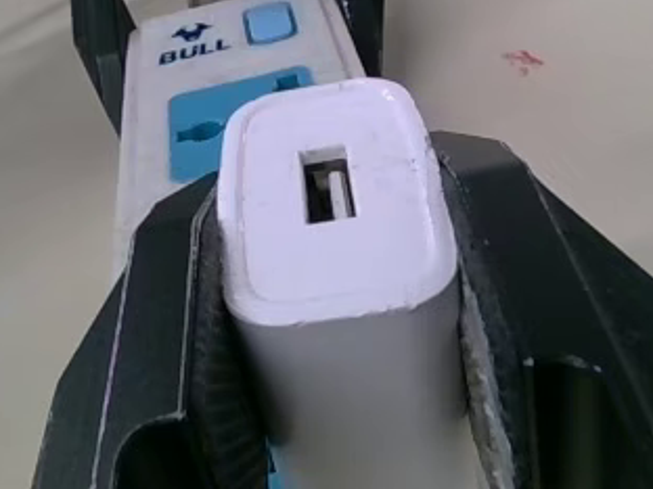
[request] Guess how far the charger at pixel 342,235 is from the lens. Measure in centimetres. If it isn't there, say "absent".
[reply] Approx. 8.0 cm.
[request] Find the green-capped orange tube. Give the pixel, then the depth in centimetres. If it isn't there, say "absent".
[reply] absent
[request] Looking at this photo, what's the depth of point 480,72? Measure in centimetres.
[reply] Approx. 22.2 cm.
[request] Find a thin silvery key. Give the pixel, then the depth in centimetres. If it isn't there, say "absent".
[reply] absent
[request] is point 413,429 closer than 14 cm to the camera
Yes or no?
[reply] Yes.
